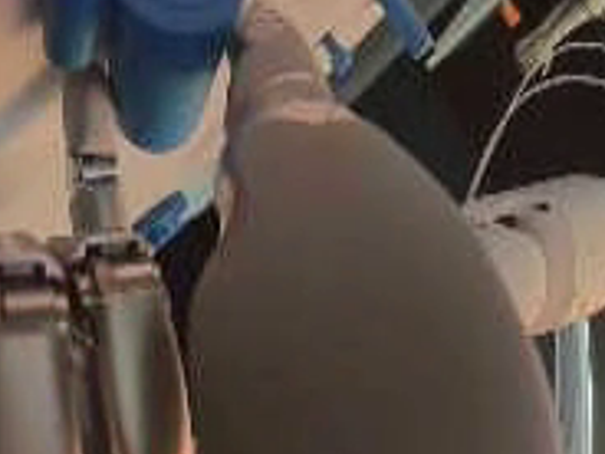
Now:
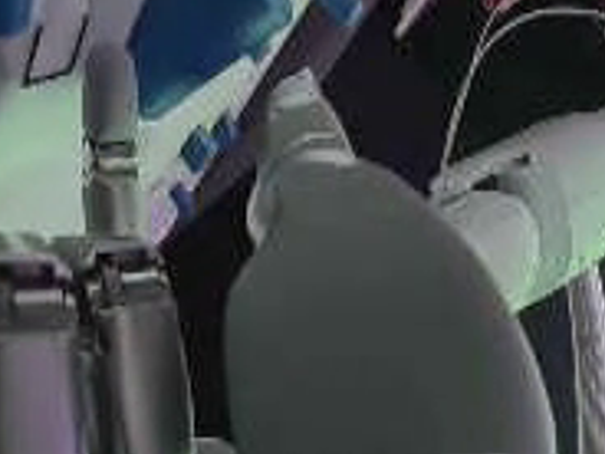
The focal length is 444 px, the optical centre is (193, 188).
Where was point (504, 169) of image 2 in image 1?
[524, 211]
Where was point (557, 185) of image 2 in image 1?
[569, 236]
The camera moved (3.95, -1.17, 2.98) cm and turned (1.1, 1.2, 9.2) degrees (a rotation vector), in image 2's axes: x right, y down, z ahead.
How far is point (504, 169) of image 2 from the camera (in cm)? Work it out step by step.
Same point in image 1: (524, 211)
Lens distortion: too large to triangulate
Depth ≈ 31.4 cm
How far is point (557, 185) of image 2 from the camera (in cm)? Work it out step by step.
Same point in image 1: (569, 236)
Lens distortion: too large to triangulate
Depth ≈ 28.6 cm
